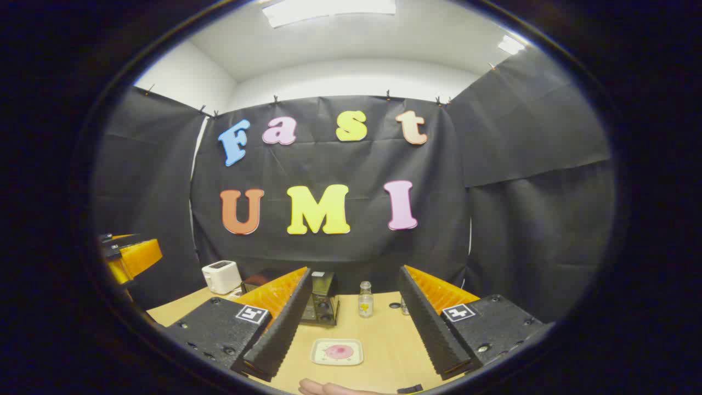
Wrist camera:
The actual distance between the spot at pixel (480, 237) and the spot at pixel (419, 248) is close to 371 mm.
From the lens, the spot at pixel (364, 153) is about 1006 mm away.
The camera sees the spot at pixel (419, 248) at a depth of 936 mm.
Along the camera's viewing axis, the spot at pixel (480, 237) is 781 mm out.
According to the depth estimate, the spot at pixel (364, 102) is 1052 mm from the camera.
